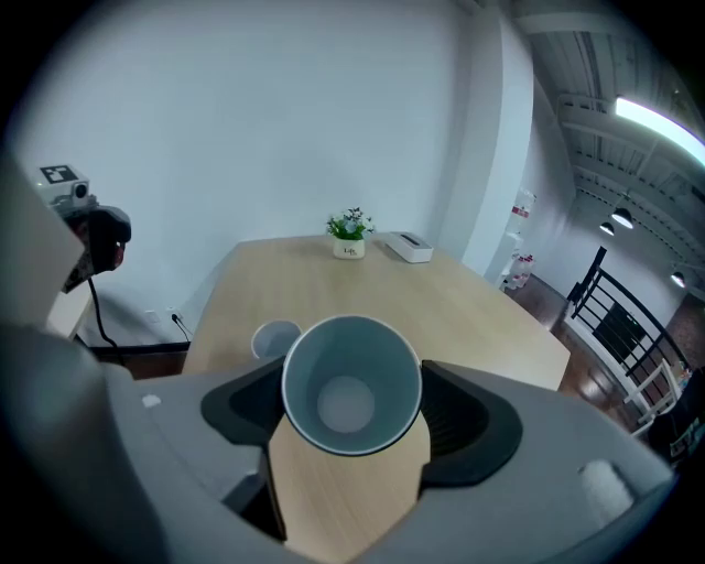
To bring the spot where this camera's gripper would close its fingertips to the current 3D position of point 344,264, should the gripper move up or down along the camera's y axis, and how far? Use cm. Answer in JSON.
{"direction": "up", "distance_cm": 10.9}

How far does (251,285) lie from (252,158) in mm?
539

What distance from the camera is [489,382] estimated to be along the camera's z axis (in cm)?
4.7

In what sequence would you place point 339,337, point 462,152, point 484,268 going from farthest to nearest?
point 484,268
point 462,152
point 339,337

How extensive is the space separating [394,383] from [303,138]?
83.8 centimetres

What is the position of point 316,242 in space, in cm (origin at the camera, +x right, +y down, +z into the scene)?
(-16.6, -17.0, 73.2)

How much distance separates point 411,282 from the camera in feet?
1.775

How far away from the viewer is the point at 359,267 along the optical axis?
59.0 centimetres

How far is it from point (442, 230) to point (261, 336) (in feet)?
3.945

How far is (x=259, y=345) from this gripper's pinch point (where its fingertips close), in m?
0.183

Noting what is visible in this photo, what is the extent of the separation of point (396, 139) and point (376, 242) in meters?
0.533

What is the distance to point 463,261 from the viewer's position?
38.45 inches

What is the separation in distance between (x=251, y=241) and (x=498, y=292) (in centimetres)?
109.7

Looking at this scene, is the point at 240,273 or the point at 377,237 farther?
the point at 377,237

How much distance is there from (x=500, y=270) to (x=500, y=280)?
0.179 metres

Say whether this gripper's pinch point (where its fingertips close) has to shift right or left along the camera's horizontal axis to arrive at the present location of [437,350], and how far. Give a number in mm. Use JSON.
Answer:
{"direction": "right", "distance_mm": 197}

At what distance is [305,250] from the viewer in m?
0.663

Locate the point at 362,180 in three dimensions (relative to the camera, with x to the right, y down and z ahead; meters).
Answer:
(0.046, -0.487, 0.734)

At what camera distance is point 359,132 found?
1.969ft

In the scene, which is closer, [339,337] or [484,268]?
[339,337]

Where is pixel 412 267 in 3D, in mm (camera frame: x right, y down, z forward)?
(231, -52, 627)

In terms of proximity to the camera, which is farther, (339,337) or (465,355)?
(465,355)

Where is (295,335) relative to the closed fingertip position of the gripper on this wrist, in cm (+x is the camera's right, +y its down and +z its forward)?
(-8.3, 3.3, 13.9)

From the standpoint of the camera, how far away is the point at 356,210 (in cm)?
56.8

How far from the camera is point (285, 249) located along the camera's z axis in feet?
2.154

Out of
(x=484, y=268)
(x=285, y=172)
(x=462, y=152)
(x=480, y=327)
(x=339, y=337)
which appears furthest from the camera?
(x=484, y=268)

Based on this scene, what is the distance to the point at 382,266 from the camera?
61.2 centimetres
